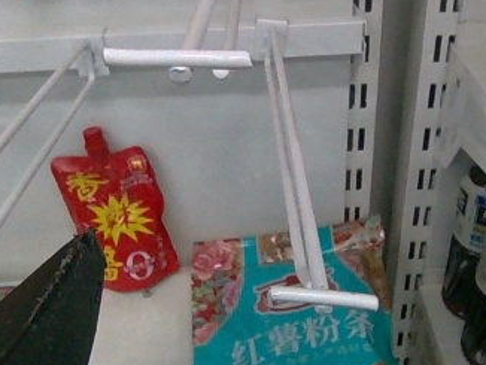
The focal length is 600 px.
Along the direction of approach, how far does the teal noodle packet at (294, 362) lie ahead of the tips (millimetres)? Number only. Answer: 247
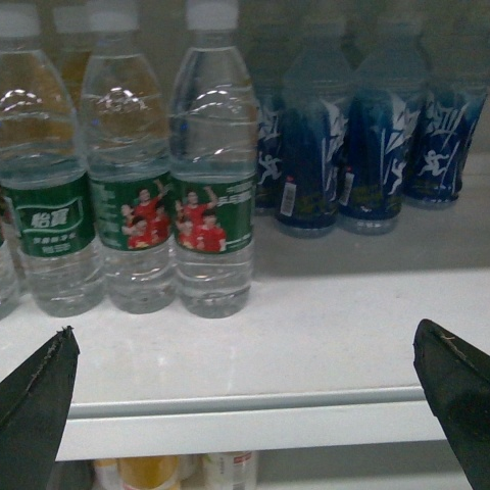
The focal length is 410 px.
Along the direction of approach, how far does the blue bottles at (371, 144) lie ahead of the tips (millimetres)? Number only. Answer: 337
